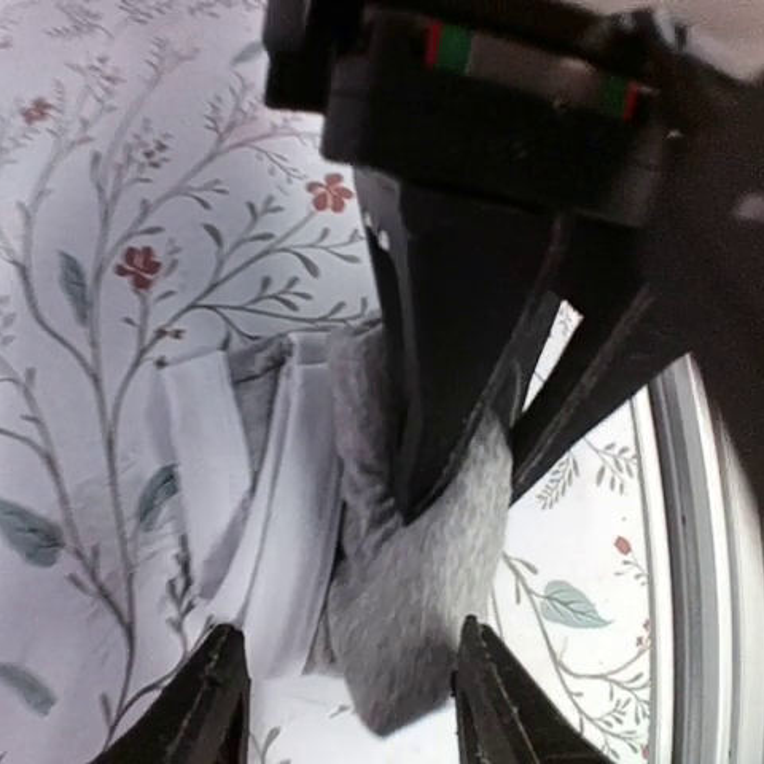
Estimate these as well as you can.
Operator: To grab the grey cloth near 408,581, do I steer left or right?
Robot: right
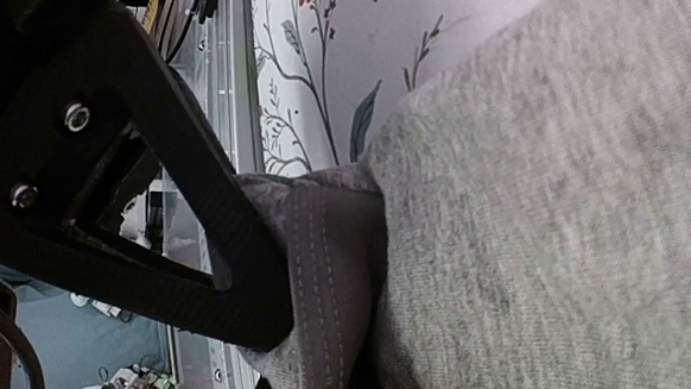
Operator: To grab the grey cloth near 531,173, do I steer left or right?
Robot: right
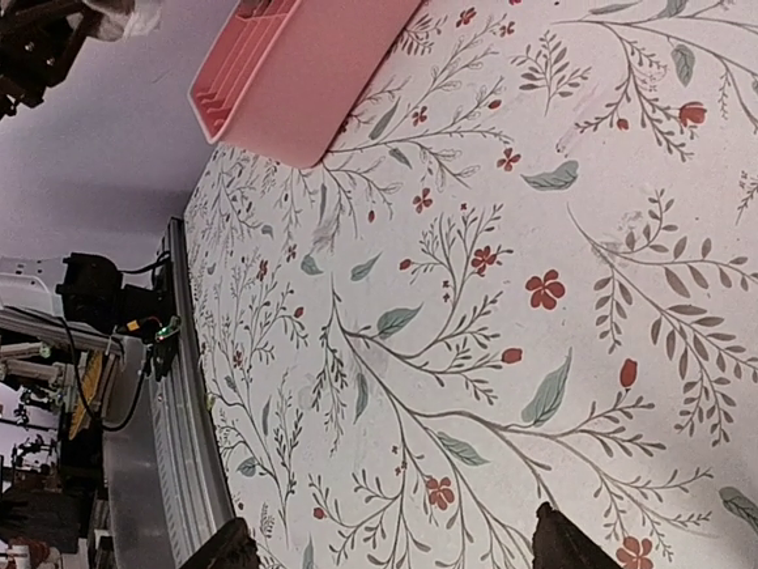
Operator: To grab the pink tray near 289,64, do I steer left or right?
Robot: left
